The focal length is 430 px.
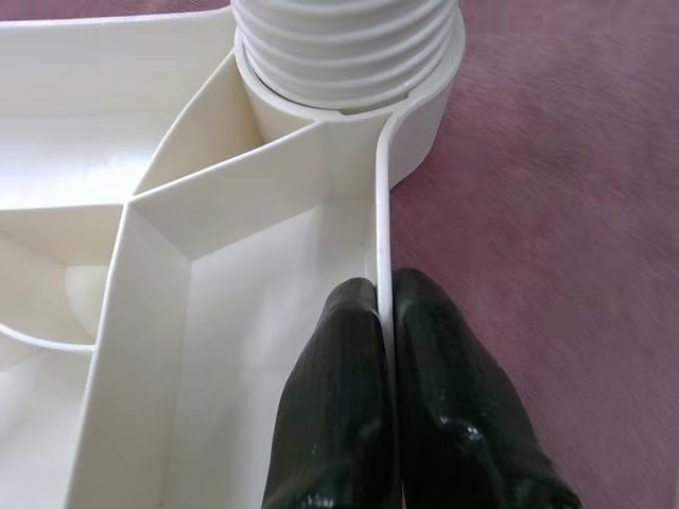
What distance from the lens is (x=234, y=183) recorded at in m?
0.136

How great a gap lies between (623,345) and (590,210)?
0.151ft

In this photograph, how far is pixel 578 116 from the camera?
162 millimetres

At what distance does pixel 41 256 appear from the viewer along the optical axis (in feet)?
0.506

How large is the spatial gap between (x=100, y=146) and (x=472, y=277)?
0.174 m

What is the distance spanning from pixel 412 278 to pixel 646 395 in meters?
0.089

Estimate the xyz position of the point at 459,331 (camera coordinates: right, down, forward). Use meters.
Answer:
(0.018, 0.012, 0.067)

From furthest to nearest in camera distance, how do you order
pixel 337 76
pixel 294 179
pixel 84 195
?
1. pixel 84 195
2. pixel 294 179
3. pixel 337 76

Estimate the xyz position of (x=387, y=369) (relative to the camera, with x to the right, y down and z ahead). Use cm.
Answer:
(0.7, 1.8, 6.8)

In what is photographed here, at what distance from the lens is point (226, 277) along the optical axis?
16.0 centimetres

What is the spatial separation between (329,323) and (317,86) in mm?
75

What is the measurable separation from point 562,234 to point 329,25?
10.1 centimetres

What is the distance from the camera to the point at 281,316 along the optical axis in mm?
151

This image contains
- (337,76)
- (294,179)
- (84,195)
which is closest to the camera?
(337,76)

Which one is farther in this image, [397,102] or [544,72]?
[544,72]

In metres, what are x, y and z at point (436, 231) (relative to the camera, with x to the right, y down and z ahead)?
(0.033, -0.007, 0.149)

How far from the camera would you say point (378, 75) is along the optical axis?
11.5 centimetres

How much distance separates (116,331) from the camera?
0.394 ft

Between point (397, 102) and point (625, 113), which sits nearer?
point (397, 102)

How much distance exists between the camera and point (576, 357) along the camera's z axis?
0.128 metres

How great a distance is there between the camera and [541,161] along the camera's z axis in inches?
6.14

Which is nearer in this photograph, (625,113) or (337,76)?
(337,76)

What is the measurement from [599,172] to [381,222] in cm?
10.2
